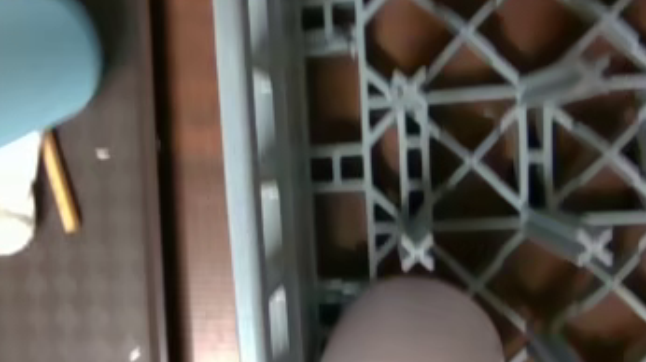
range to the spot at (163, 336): 29.5 centimetres
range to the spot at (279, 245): 22.4 centimetres
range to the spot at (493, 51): 26.1 centimetres
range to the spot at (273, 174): 21.6 centimetres
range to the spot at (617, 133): 26.2 centimetres
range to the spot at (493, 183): 26.2 centimetres
